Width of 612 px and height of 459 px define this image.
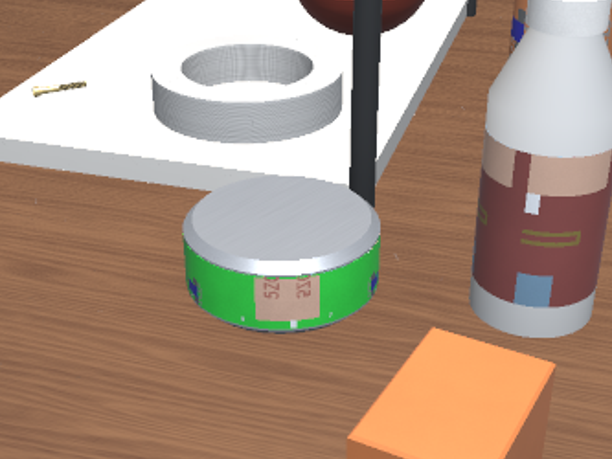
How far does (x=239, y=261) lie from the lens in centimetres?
40.8

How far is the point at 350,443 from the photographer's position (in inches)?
11.47

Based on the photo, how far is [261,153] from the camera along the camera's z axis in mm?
541

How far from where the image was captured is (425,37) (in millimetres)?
704

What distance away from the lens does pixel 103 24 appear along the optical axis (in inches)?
30.50

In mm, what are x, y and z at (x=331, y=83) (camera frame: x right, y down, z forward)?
(14, -80, 564)

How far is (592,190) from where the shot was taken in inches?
15.33

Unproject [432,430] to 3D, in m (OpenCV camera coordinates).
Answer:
(0.036, 0.058, 0.292)

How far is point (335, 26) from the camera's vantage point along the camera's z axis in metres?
0.695

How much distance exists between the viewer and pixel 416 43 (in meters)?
0.694

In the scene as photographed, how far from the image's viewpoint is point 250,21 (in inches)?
28.96
